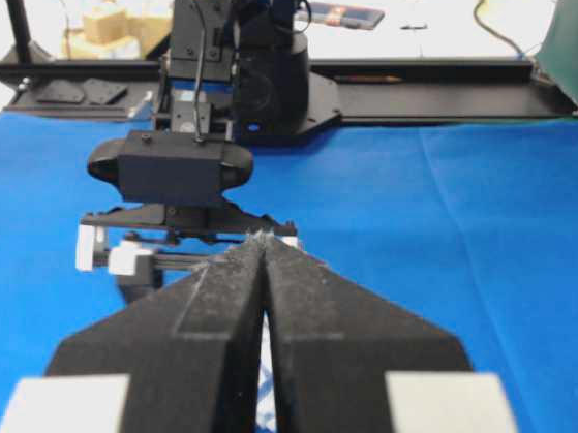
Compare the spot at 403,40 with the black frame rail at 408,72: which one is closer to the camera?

black frame rail at 408,72

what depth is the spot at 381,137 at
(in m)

0.776

